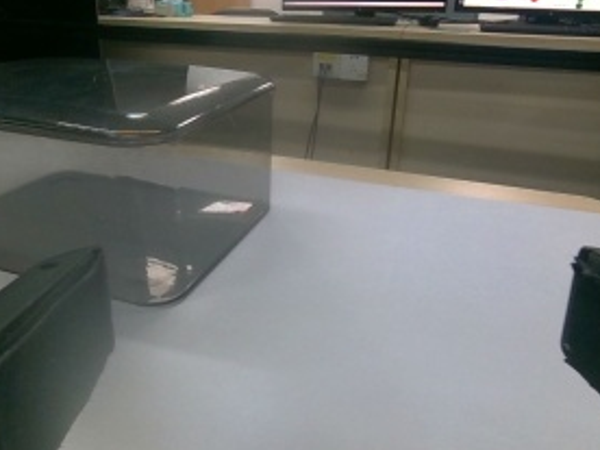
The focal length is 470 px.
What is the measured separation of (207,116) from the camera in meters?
0.26

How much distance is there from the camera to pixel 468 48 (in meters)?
1.05

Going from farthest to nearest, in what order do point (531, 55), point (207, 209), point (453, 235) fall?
1. point (531, 55)
2. point (453, 235)
3. point (207, 209)

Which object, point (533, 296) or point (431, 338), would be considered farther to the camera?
point (533, 296)

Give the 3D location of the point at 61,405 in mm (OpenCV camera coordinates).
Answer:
(-36, 28, 71)

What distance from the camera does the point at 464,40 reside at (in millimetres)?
1056

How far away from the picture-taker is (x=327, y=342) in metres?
0.24

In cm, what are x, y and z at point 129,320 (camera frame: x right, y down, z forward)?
(-9.3, 5.2, 25.4)

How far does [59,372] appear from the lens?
71 millimetres

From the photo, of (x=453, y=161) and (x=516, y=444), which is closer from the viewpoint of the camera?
(x=516, y=444)

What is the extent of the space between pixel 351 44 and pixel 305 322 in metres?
1.01

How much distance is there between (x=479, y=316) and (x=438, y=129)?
51.86 inches

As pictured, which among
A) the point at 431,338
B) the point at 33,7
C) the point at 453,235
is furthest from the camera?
the point at 33,7

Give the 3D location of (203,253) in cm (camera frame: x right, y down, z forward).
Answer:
(-5.8, 1.7, 28.2)

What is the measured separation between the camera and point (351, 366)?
0.23 metres

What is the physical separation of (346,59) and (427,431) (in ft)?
4.52

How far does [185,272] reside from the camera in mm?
268

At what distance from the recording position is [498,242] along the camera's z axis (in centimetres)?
34.7

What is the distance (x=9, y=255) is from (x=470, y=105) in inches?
54.81

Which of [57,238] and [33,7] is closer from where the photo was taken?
[57,238]

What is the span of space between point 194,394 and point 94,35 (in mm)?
1337

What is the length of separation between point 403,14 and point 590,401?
1697 mm

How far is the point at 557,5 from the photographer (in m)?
1.49
